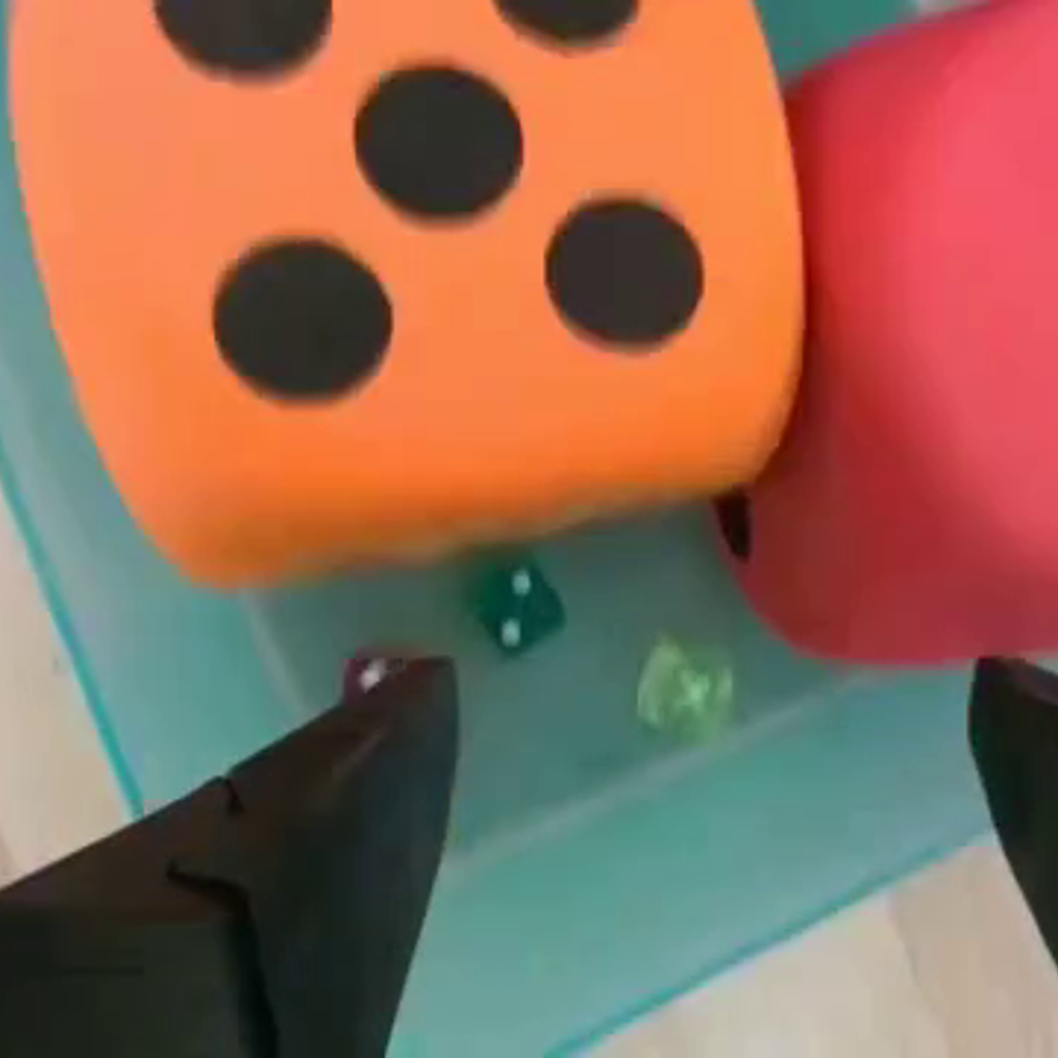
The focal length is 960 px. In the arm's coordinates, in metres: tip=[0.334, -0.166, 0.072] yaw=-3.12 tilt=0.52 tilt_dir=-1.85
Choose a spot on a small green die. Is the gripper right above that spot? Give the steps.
Small green die: at (512, 592)
Spot straight below the gripper: (615, 680)
Error right in the picture ≈ -0.020 m
Error up in the picture ≈ 0.015 m
Picture right, in the arm's axes = (cos(yaw), sin(yaw)) = (cos(-3.12), sin(-3.12)) = (-1.000, -0.022)
Picture up, in the arm's axes = (-sin(yaw), cos(yaw)) = (0.022, -1.000)
Move = error right × picture right + error up × picture up = -0.020 × (-1.000, -0.022) + 0.015 × (0.022, -1.000) = (0.020, -0.015) m
Target = tip + move = (0.334, -0.166) + (0.020, -0.015) = (0.354, -0.181) m
Length of the move = √(0.020² + (-0.015)²) = 0.025 m
Lined up (within 0.02 m)? 0.025 ≥ 0.02, so no
